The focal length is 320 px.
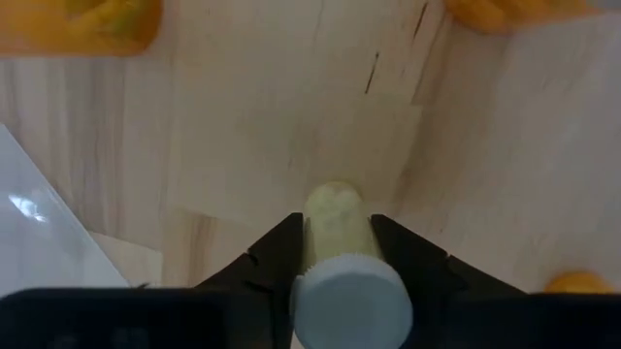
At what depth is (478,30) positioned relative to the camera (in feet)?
0.331

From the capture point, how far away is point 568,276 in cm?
12.3

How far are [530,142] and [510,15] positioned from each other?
0.047 metres

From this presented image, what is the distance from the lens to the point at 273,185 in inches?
5.09

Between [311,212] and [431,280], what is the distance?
5.4cm

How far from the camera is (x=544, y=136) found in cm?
11.1

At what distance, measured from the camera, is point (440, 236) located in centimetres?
12.8

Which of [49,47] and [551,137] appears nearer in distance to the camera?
[49,47]

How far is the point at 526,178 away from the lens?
116mm

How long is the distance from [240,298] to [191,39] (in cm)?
10.5

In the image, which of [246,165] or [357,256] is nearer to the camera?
[357,256]

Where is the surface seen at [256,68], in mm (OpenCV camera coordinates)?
(-21, -40, 115)

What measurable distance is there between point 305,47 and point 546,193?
0.105 m

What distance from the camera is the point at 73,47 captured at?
93 mm

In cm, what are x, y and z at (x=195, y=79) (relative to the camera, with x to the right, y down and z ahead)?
(-4.5, -3.7, 12.0)

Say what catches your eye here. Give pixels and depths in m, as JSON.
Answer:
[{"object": "small pale bottle", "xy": [334, 233], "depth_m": 0.086}]

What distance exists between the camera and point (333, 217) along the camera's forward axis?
0.098 metres

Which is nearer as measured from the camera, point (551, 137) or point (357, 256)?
point (357, 256)
